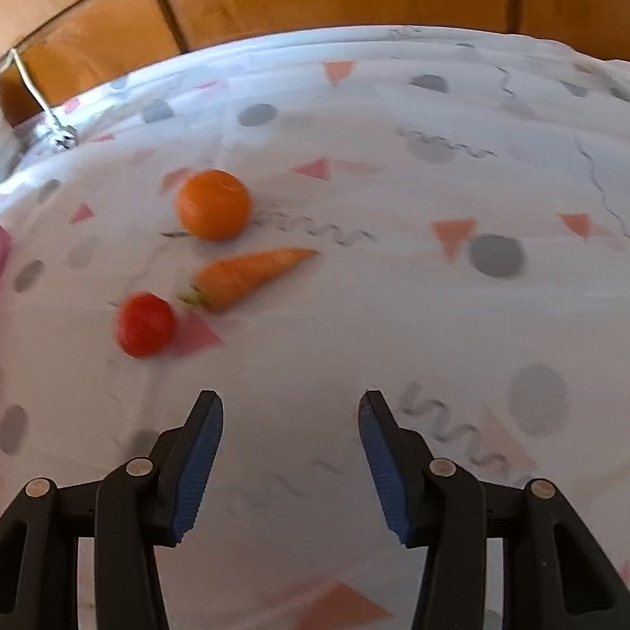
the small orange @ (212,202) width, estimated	3.9cm
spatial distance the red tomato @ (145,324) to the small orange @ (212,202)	6.8cm
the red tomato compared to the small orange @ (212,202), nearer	The red tomato
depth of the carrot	15.6cm
